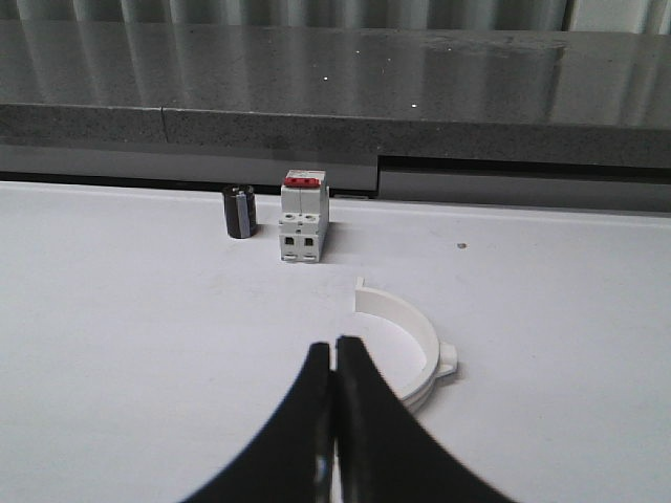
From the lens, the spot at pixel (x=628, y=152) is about 49.7 cm away.
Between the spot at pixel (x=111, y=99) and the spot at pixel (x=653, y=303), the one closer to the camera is the spot at pixel (x=653, y=303).
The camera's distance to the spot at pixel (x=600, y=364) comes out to 35.3 cm.
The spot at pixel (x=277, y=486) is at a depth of 6.3 cm.
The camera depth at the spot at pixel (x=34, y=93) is 59.8 cm.
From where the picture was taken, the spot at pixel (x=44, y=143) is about 59.4 cm away.
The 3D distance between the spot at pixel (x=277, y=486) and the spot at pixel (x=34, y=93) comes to 66.1 cm.
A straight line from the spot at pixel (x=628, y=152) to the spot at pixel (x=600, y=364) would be 24.3 cm long.
